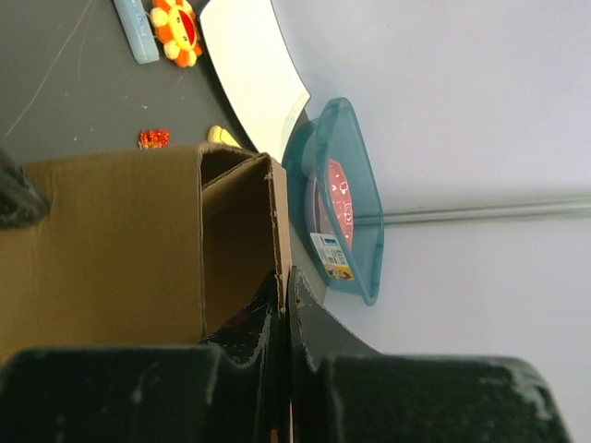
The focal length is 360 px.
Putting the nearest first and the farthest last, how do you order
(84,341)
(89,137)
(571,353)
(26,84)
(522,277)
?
(84,341) < (26,84) < (89,137) < (571,353) < (522,277)

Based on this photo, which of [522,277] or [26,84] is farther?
[522,277]

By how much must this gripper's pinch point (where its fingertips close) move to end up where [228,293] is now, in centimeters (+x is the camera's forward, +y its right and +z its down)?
(0.8, -2.5, 1.0)

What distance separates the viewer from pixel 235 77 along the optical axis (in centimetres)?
42.2

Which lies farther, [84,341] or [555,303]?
[555,303]

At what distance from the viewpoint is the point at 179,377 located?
3.1 cm

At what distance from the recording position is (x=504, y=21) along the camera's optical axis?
1.675ft

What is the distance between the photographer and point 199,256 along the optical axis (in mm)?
99

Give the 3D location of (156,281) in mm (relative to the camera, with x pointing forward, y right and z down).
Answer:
(101, -39, 16)

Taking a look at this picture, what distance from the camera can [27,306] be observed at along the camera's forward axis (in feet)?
0.358

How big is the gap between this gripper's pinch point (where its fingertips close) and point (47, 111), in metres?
0.209

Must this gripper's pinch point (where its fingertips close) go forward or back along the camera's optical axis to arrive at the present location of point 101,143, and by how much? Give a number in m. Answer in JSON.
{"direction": "forward", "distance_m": 0.125}

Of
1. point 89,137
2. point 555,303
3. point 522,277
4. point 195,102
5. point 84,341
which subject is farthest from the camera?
point 522,277

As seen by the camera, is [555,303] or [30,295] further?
[555,303]

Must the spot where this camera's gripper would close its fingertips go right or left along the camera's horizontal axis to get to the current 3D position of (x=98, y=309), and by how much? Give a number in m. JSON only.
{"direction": "left", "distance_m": 0.053}

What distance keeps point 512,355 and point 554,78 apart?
43.7cm

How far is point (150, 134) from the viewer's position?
31.5cm

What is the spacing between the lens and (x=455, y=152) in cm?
69.0

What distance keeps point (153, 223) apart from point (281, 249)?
4.1 cm

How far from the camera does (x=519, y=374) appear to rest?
3.2 centimetres

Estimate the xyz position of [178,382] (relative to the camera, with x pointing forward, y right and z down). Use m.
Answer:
(0.031, -0.010, 0.014)

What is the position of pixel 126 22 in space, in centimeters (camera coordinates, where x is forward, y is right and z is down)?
(29.3, -13.8, -16.5)

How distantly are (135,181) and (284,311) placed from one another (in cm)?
5.6

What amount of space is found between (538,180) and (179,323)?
2.580 ft

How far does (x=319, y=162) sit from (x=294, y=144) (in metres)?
0.089

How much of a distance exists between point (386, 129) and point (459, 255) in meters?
0.293

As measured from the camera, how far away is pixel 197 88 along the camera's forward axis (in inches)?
14.99
